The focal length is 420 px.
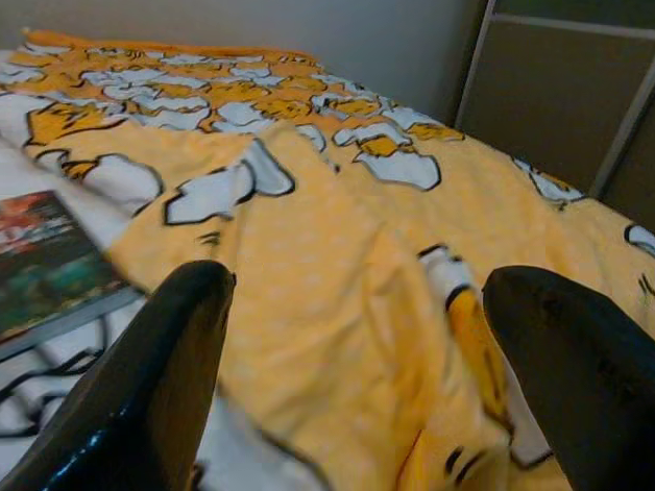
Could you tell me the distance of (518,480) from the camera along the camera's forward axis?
31.5cm

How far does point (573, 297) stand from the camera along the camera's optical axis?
7.7cm

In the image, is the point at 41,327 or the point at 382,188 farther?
the point at 382,188

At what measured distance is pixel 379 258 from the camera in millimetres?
335

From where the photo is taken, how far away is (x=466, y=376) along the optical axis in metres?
0.282

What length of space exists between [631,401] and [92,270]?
0.342 m

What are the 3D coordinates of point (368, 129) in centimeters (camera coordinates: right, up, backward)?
(6.9, 19.2, -70.1)

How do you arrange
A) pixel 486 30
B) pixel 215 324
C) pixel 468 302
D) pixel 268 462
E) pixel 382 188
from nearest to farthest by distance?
pixel 215 324
pixel 268 462
pixel 468 302
pixel 382 188
pixel 486 30

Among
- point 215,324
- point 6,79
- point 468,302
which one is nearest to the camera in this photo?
point 215,324

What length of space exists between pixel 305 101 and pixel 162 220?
543 millimetres

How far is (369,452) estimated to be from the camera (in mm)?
272

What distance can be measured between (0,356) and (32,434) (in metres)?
0.058

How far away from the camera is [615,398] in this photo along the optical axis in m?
0.064

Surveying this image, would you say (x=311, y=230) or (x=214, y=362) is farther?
(x=311, y=230)

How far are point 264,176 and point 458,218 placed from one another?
0.687 ft

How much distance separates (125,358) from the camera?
0.063 metres

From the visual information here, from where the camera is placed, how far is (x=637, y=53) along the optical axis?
97.0cm

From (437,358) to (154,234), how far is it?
0.249 m

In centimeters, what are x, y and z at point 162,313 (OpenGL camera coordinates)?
(-2.8, -1.2, -7.3)

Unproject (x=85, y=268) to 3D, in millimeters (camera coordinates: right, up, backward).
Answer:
(-185, -18, -323)

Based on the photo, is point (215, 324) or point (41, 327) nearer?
point (215, 324)

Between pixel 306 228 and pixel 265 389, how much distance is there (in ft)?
0.473

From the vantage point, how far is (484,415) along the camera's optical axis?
0.275 m
